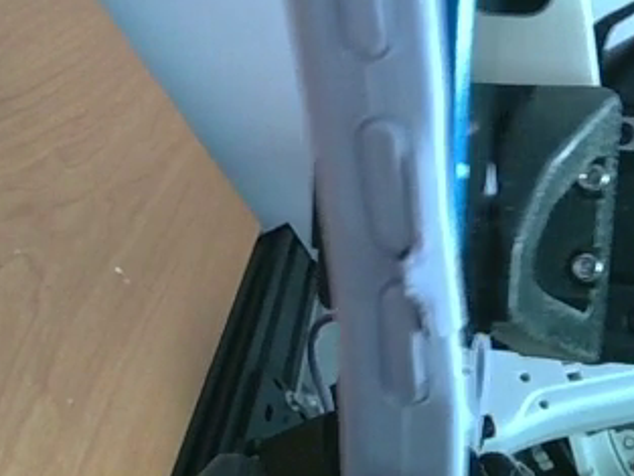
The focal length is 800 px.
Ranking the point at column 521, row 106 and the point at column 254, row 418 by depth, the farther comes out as the point at column 254, row 418.
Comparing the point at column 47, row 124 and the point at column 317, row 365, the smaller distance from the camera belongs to the point at column 47, row 124.
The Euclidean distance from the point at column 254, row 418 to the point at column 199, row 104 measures 31 cm.
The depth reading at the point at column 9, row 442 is 36 cm.
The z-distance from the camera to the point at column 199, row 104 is 72 cm.
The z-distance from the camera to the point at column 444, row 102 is 6 cm.
